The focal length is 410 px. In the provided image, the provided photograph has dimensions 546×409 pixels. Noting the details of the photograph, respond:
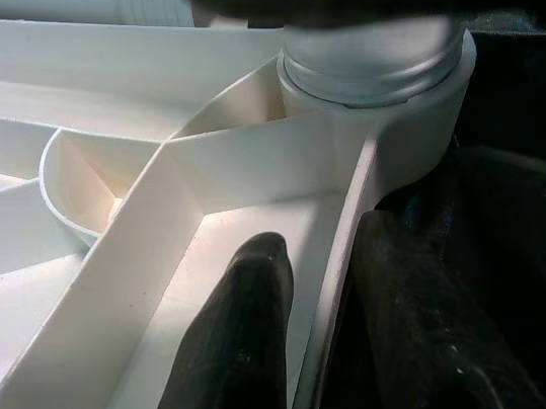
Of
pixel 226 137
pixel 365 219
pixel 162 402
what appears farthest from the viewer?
pixel 226 137

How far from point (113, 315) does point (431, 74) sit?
10.2 cm

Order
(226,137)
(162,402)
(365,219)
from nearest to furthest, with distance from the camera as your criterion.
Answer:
(162,402) → (365,219) → (226,137)

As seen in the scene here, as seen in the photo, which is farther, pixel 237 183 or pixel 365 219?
pixel 237 183

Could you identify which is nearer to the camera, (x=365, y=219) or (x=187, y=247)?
(x=365, y=219)

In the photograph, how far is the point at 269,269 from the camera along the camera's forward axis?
7.7 centimetres

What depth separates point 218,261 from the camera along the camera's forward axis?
0.13 metres

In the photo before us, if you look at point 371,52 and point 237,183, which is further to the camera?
point 237,183

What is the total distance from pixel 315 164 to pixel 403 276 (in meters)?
0.07

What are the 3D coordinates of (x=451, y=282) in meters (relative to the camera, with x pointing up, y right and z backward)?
(-0.013, 0.029, -0.067)

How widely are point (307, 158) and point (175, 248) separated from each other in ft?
0.17

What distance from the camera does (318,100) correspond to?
0.369 ft

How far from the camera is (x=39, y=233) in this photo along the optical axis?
132 mm

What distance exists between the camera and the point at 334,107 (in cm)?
10.8

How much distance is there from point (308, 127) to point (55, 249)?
9.7 cm

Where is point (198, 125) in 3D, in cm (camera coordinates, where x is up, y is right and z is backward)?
(2.6, -2.4, -13.5)

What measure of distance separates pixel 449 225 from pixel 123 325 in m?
0.09

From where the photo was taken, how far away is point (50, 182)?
123 millimetres

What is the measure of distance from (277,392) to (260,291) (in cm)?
1.6

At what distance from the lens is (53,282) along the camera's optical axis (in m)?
0.14

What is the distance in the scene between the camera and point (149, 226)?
12.5cm

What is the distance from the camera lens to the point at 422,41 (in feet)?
0.29

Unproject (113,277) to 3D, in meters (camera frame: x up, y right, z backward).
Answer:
(-0.020, -0.043, -0.112)
